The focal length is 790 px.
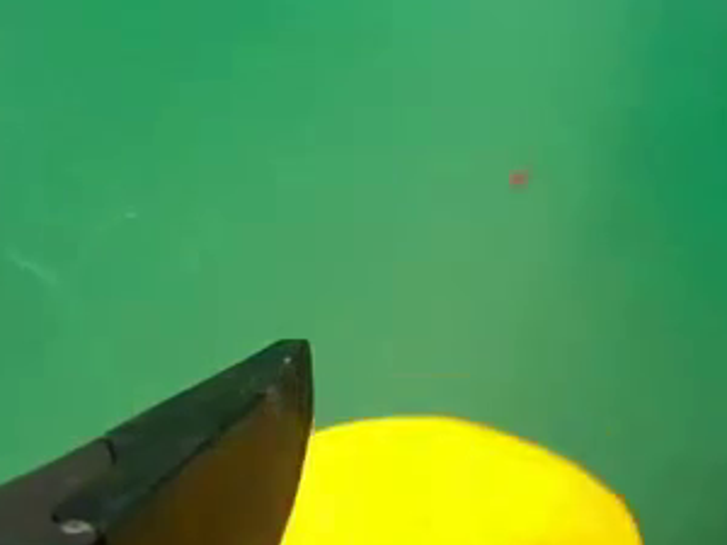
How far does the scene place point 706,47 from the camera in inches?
9.64

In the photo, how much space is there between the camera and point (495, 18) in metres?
0.252

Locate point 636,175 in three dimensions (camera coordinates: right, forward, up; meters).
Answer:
(0.077, 0.213, 0.027)

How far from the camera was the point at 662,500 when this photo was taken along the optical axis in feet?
0.529

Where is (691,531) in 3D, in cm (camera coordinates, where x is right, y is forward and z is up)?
(6.8, 15.8, -5.4)

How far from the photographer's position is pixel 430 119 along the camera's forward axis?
0.225 metres

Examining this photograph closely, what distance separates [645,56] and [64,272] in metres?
0.181

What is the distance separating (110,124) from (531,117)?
0.118 meters

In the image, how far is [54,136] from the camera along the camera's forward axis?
8.77 inches

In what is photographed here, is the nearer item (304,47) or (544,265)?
(544,265)

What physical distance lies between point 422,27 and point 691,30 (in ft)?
0.301

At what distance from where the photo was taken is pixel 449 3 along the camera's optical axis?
0.255 m

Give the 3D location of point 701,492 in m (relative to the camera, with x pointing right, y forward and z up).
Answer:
(0.073, 0.162, -0.048)

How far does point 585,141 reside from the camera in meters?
0.221

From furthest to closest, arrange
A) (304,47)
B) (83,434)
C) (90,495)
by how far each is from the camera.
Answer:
1. (304,47)
2. (83,434)
3. (90,495)

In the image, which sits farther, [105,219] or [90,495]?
[105,219]

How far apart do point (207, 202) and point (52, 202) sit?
0.126ft

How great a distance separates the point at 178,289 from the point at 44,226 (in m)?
0.040

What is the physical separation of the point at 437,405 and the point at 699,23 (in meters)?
0.169

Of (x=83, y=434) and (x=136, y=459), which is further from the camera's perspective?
(x=83, y=434)

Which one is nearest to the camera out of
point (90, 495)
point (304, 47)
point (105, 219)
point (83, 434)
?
point (90, 495)

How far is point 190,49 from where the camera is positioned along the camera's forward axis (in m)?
0.243

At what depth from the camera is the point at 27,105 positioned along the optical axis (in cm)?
22.9
